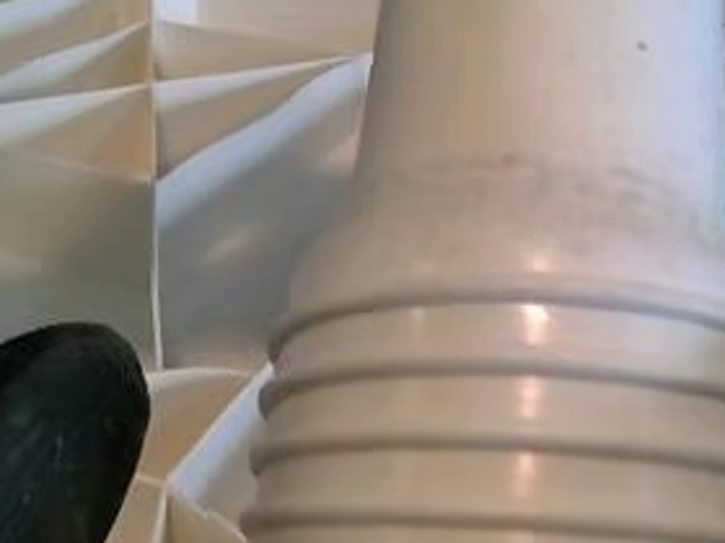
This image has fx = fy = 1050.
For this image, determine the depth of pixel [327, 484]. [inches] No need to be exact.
About 3in from the camera.

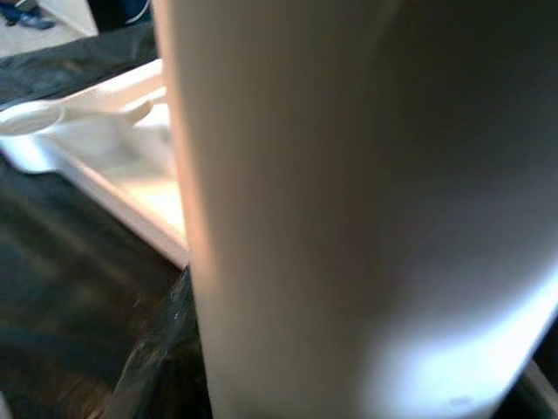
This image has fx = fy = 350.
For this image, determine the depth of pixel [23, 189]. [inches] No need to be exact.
About 9in from the camera.

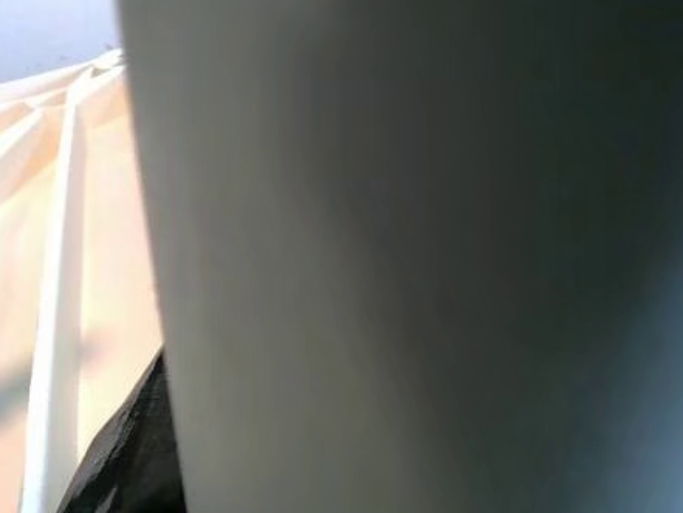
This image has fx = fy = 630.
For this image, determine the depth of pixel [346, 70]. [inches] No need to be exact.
About 2in from the camera.

